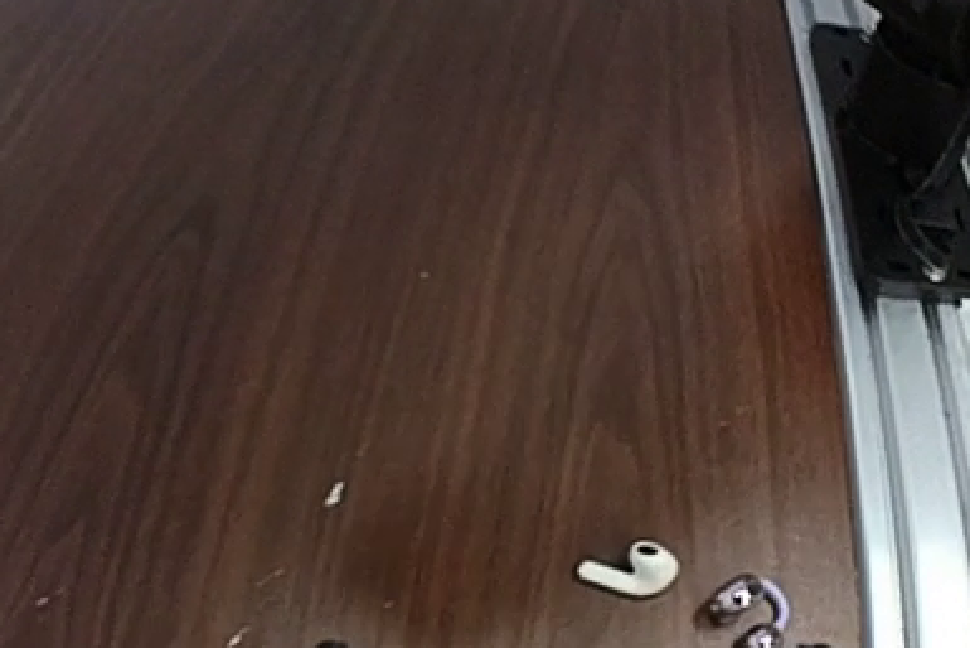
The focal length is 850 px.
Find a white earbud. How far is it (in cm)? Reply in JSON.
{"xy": [653, 566], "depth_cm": 26.1}
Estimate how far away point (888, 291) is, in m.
0.35
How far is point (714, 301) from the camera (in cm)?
34.4
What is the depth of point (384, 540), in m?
0.27
